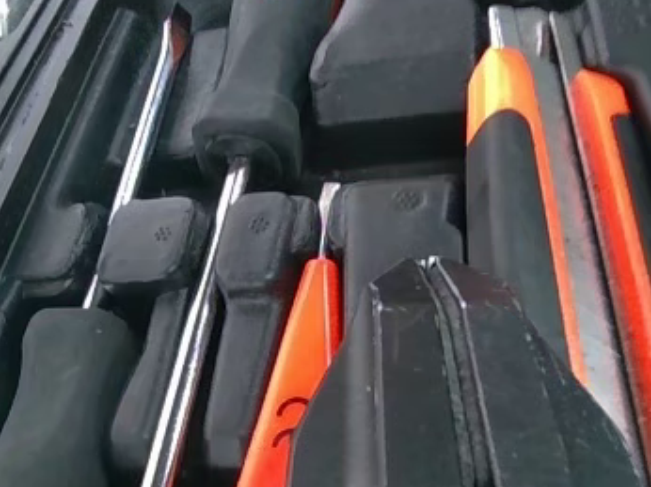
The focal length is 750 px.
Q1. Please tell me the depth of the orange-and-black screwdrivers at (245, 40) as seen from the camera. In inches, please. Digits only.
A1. 6.3

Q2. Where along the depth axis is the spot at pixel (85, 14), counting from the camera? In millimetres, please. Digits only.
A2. 181

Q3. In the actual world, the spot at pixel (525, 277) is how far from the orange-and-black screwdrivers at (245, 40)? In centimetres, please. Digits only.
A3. 8.5

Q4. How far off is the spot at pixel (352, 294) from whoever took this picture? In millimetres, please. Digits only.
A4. 114

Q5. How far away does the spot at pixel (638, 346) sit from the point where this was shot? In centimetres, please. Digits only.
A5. 10.3

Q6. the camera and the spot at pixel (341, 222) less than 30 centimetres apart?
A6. yes

